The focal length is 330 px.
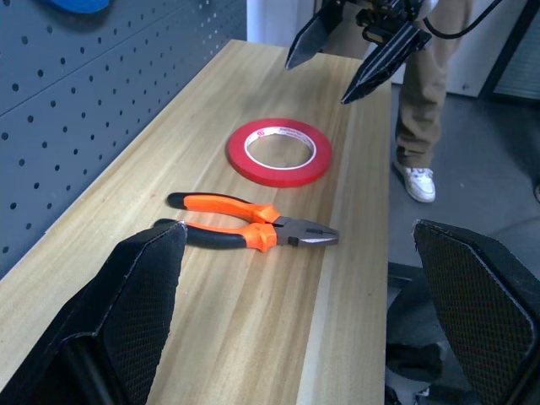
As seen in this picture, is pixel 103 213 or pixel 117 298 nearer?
pixel 117 298

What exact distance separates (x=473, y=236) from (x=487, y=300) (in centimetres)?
1.7

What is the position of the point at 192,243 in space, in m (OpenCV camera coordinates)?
(-0.062, 0.033, 0.274)

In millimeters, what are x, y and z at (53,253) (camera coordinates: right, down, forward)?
(-174, 41, 269)

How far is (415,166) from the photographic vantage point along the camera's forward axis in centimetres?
127.1

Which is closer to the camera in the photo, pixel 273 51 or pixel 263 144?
pixel 263 144

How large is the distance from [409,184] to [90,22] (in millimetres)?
1199

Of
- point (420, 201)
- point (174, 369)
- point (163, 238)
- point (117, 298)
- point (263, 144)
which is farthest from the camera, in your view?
point (420, 201)

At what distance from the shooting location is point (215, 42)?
1.793 feet

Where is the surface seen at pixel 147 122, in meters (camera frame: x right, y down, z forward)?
(-0.145, -0.097, 0.399)

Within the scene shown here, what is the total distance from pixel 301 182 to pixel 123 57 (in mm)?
218

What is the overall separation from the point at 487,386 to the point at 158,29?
1.402 ft

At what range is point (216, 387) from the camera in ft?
0.674

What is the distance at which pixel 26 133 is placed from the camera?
0.248m

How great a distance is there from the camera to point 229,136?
0.391m

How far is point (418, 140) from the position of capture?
1216mm

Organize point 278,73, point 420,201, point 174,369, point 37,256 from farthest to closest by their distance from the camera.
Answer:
point 420,201
point 278,73
point 37,256
point 174,369

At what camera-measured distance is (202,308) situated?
0.241 metres

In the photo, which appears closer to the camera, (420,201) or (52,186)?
(52,186)

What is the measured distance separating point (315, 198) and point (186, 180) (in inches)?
5.08

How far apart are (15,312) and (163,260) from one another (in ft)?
0.729

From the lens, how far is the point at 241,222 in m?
0.300

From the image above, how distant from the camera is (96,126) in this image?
0.318 metres
